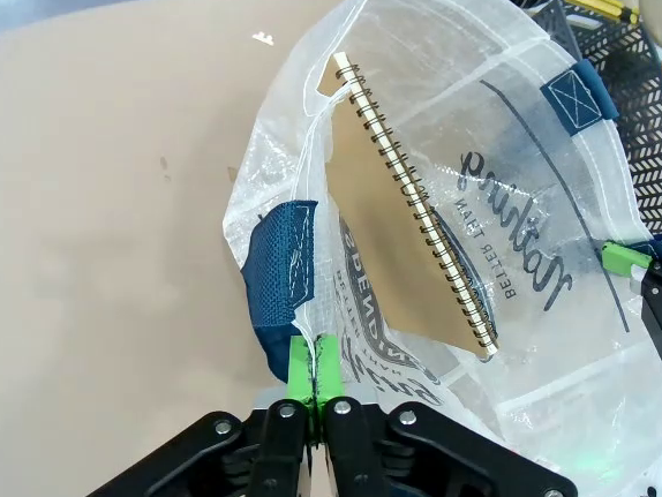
Measured from the camera, the farther of pixel (258, 97) and pixel (70, 258) is pixel (258, 97).
When pixel (525, 206) and pixel (330, 344) are compared by distance to the camera, the closer is pixel (330, 344).
Taking depth into account, pixel (258, 97) and the shopping bag seen at (510, 258) are 25.4 cm apart.
The shopping bag seen at (510, 258) lies at roughly 29.4 cm from the camera.
The z-distance from the camera to pixel (125, 115) is 31.8 cm.
Pixel (120, 234) is at a depth of 31.2 cm.
